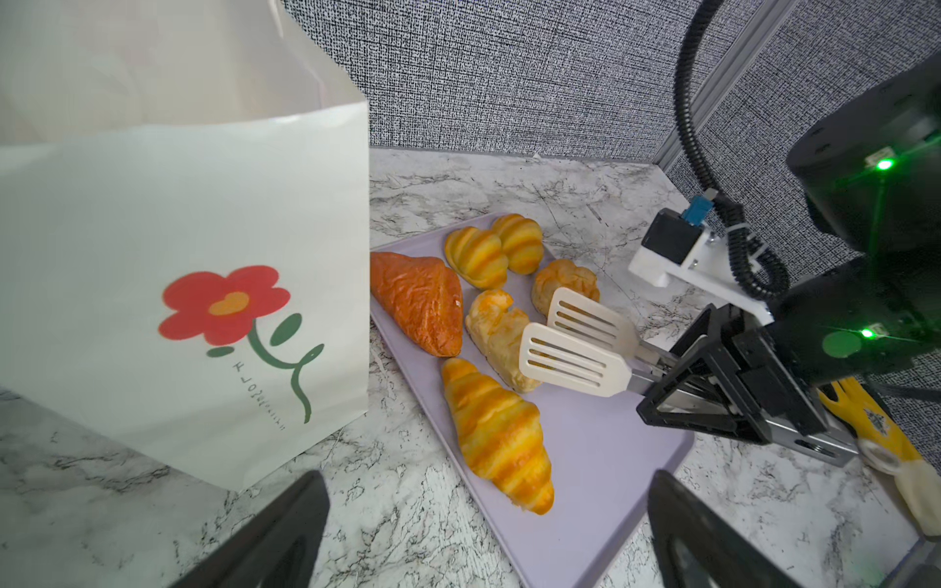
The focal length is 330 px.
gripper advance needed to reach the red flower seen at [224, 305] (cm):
4.3
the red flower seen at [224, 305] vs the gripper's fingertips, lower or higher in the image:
higher
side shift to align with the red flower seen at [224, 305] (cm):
left by 9.1
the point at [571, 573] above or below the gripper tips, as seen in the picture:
below
